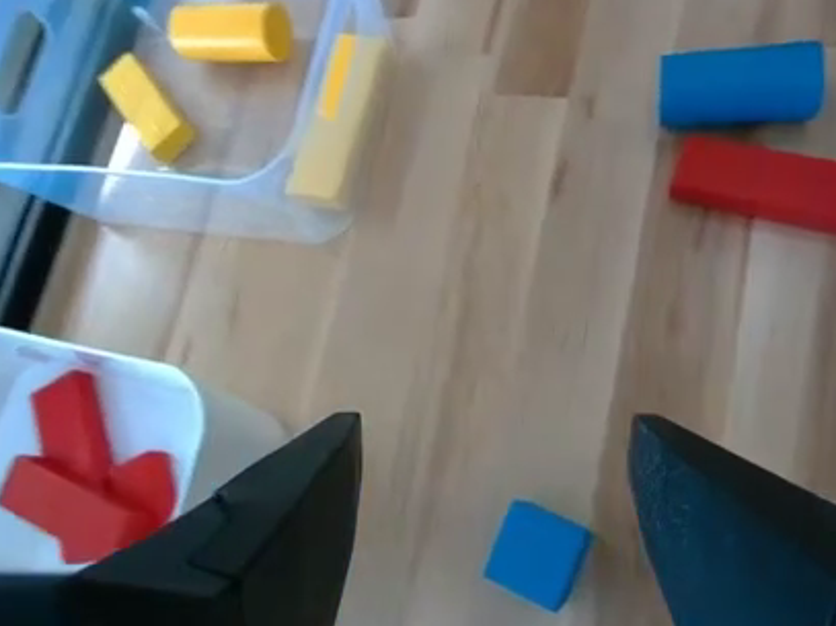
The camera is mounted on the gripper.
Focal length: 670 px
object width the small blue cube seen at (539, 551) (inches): 1.2
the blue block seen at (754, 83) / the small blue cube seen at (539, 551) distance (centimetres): 20.4
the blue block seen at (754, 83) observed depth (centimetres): 26.7
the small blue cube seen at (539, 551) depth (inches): 9.5
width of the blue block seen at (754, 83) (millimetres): 30
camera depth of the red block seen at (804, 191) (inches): 10.3
